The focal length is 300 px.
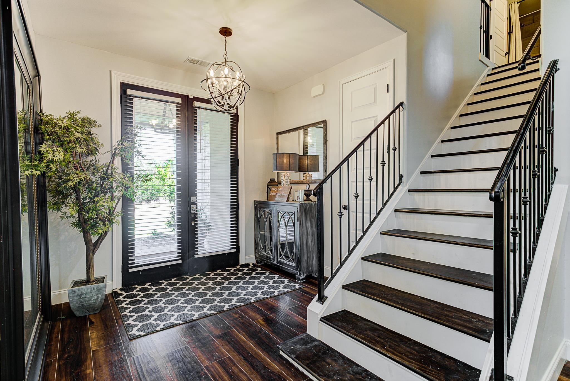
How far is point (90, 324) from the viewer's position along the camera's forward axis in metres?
2.63

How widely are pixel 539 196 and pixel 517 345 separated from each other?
39.1 inches

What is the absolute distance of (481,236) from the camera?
230cm

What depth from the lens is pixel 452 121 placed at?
366 centimetres

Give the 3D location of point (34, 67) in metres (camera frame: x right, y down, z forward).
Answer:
(-2.18, -1.07, 2.58)

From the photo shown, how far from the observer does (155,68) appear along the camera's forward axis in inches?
148

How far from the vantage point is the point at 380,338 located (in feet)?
6.31

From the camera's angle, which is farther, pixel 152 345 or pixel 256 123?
pixel 256 123

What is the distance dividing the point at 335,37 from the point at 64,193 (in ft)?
9.95

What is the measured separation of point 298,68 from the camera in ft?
12.8

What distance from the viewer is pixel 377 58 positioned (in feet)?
10.8

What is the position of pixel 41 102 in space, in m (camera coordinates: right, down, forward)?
(-2.36, -0.85, 2.87)

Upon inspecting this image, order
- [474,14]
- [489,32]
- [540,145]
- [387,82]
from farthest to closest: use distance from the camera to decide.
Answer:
1. [489,32]
2. [474,14]
3. [387,82]
4. [540,145]

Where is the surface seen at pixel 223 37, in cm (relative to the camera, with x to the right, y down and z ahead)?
(-64, -159, 309)

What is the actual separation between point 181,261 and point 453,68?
4.24m

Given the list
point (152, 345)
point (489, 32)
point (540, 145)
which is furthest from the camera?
point (489, 32)

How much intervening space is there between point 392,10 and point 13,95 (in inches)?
118

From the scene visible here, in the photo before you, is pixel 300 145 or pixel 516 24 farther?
pixel 516 24

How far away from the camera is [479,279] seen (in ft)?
6.25

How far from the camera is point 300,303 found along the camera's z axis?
3.03 m

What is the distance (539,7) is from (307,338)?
7498 millimetres

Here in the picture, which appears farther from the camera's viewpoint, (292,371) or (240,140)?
(240,140)

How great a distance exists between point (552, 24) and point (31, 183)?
13.7 feet
